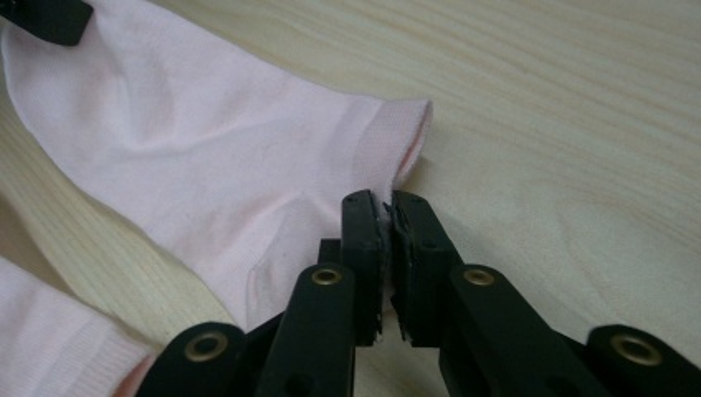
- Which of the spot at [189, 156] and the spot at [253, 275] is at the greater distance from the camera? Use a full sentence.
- Of the spot at [189, 156] and the spot at [253, 275], the one farther from the camera is the spot at [189, 156].
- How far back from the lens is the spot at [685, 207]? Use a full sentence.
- From the viewpoint of this photo, the spot at [685, 207] is 10.8 cm away.
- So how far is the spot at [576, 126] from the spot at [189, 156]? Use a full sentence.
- The actual distance between the spot at [576, 126] and the spot at [189, 156] is close to 13.3 cm.
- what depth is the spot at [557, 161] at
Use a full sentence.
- The distance between the lens and the spot at [557, 161] is 11.9 cm.
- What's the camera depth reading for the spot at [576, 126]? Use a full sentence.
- As far as I can tell, the spot at [576, 126] is 12.3 cm from the camera.
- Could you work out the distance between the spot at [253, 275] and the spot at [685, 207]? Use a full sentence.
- The vector from the spot at [253, 275] to the spot at [685, 207] has a length of 12.9 cm.
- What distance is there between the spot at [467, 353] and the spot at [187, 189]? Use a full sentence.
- In the real scene, the spot at [467, 353] and the spot at [187, 189] are separated by 9.1 cm, point to point.
